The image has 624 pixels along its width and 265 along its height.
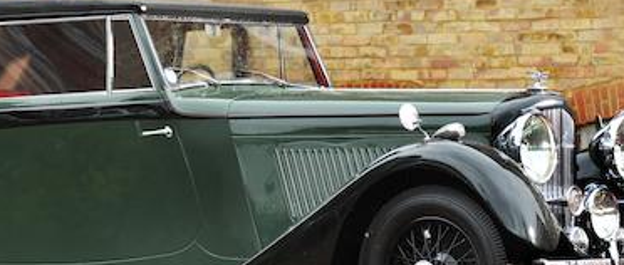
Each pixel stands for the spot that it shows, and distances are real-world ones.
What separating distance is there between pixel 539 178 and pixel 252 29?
2.26m

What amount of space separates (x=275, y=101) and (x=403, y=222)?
109 cm

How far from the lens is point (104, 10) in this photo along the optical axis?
37.2 ft

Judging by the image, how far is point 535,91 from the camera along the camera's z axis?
10616 millimetres

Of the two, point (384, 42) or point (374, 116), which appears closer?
point (374, 116)

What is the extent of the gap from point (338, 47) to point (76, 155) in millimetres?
6164

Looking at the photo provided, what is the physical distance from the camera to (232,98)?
11.1 meters

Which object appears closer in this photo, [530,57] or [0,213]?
[0,213]

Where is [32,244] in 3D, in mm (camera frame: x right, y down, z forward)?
(-1322, 528, 11428)

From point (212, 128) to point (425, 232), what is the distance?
1.28 metres

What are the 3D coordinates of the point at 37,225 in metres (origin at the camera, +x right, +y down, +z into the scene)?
(-1.30, 0.44, 11.41)

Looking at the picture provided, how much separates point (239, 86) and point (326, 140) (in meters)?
1.00

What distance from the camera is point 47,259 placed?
11.4 m

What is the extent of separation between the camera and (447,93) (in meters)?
10.8

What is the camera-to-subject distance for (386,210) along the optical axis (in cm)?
1018

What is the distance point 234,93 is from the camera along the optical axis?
1129 centimetres

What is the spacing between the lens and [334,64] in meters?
17.3

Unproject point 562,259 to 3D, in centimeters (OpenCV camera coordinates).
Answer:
(104, 53, 1010)

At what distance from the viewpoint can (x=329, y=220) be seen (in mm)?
10356

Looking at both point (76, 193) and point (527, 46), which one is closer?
point (76, 193)

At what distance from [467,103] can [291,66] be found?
1.75 metres
